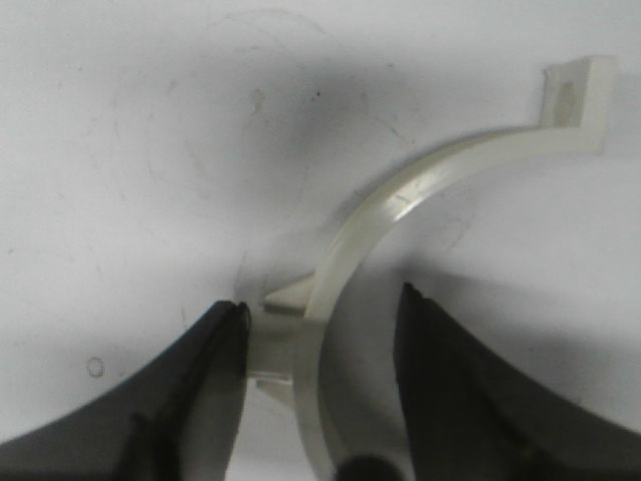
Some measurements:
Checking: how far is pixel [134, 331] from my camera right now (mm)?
127 mm.

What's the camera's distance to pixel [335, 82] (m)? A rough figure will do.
Looks like 0.12 m.

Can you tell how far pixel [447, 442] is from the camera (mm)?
It's roughly 90 mm from the lens.

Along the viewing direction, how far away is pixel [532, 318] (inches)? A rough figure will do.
5 in or so.

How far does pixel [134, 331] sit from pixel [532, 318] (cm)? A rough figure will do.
10 cm or so.

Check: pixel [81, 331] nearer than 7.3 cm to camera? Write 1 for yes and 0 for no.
0

